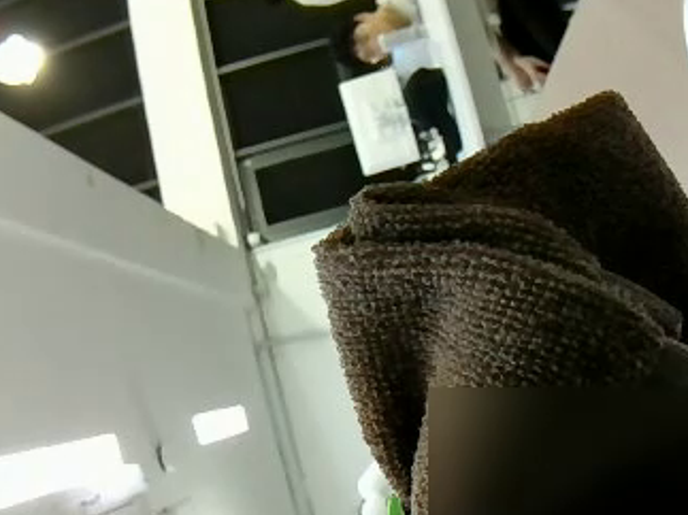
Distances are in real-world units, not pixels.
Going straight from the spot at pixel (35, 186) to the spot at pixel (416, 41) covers 1.86 metres.
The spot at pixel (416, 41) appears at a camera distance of 2.31 metres.
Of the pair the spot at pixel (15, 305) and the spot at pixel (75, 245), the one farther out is the spot at pixel (75, 245).
